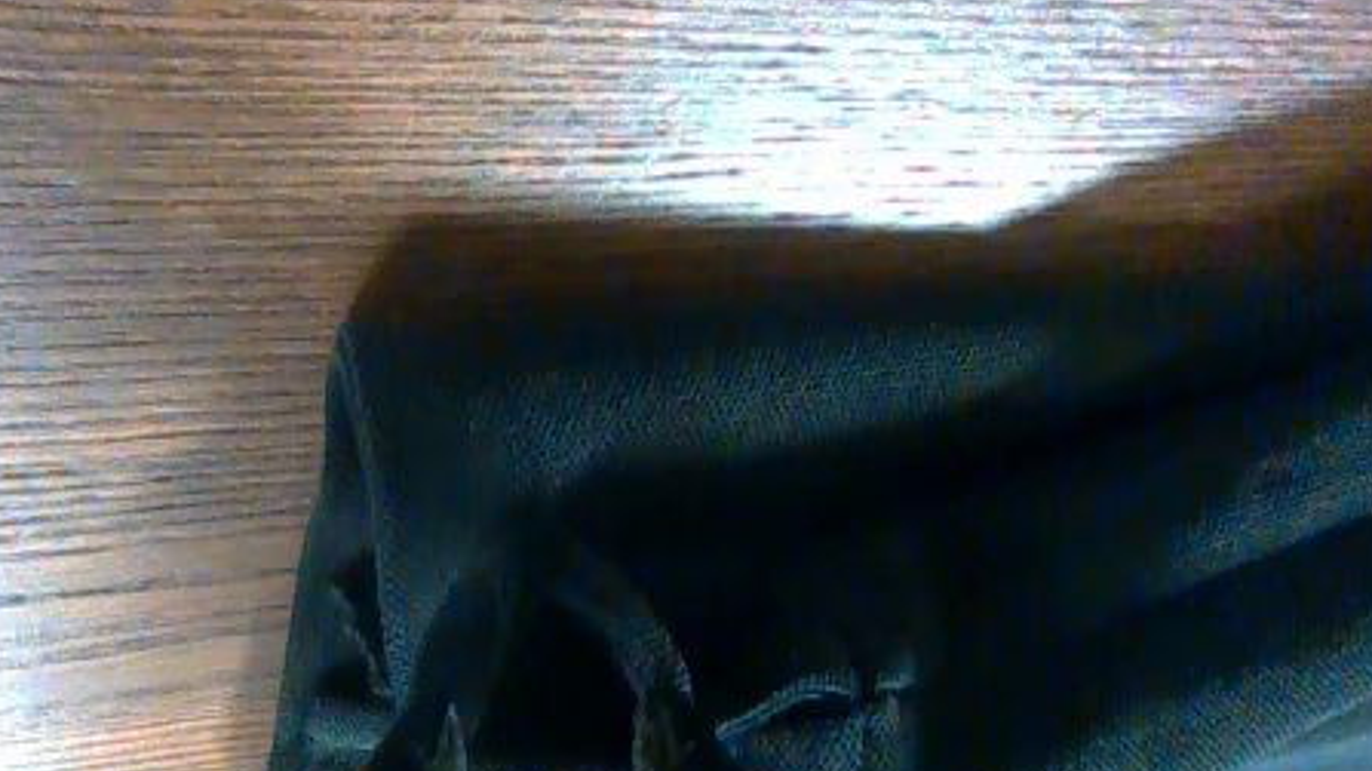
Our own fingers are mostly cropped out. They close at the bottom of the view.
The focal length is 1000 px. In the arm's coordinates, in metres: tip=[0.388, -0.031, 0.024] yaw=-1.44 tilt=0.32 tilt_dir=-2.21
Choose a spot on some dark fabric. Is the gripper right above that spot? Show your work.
Dark fabric: at (1069, 548)
Going straight down, the gripper lands at: (513, 589)
Error right in the picture ~ 0.077 m
Error up in the picture ~ -0.014 m (as if seen from straight overhead; perspective puts the point's pixel above the landing spot)
Picture right, in the arm's axes = (cos(yaw), sin(yaw)) = (cos(-1.44), sin(-1.44)) = (0.130, -0.991)
Picture up, in the arm's axes = (-sin(yaw), cos(yaw)) = (0.991, 0.130)
Move = error right * picture right + error up * picture up = 0.077 * (0.130, -0.991) + (-0.014) * (0.991, 0.130) = (-0.004, -0.078) m
Goal = tip + move = (0.388, -0.031) + (-0.004, -0.078) = (0.384, -0.109) m
Distance to move = sqrt((-0.004)**2 + (-0.078)**2) = 0.078 m
Lined up (within 0.02 m)? 0.078 >= 0.02, so no
